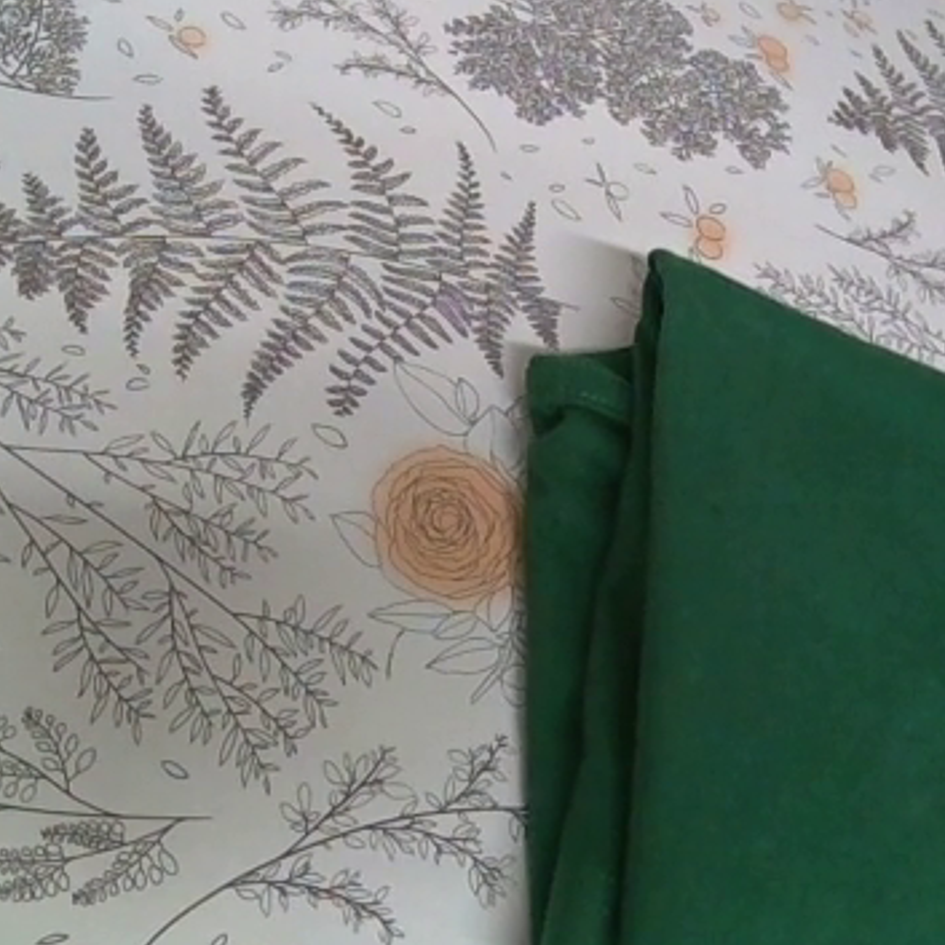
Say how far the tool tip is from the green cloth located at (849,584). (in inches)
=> Around 7.7 in
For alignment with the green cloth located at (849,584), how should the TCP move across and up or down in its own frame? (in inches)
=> 3.8 in to the right, 3.0 in down
